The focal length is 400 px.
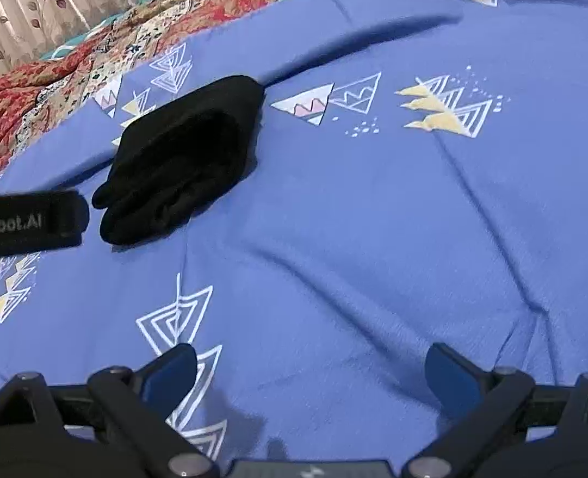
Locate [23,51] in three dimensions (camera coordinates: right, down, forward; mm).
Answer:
(-1019, -711, 1165)

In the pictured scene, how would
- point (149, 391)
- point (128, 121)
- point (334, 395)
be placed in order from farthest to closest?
point (128, 121)
point (334, 395)
point (149, 391)

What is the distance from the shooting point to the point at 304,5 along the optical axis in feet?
1.915

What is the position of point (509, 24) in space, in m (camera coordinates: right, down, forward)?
(0.291, -0.300, 0.447)

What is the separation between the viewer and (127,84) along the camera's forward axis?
65.3cm

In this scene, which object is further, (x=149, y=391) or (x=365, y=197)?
(x=365, y=197)

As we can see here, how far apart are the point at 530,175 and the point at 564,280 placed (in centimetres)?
9.9

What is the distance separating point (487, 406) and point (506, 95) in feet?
1.190

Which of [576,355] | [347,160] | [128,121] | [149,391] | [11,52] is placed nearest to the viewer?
[149,391]

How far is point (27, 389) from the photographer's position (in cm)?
7.5

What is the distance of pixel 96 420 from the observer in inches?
3.15

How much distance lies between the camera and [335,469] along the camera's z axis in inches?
2.22

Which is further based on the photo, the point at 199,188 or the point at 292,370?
the point at 199,188

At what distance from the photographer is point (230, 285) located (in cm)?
31.5

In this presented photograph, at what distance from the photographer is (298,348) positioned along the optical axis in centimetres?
25.0

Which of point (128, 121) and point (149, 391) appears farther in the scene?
point (128, 121)

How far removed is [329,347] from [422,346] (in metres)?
0.065

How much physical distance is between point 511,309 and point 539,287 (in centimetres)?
2.1

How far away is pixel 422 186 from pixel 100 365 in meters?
0.310

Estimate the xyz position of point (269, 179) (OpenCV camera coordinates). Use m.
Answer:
(-0.024, -0.058, 0.399)

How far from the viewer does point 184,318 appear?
0.315 m

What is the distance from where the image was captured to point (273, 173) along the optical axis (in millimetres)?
404

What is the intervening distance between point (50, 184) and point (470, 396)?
75.8 centimetres
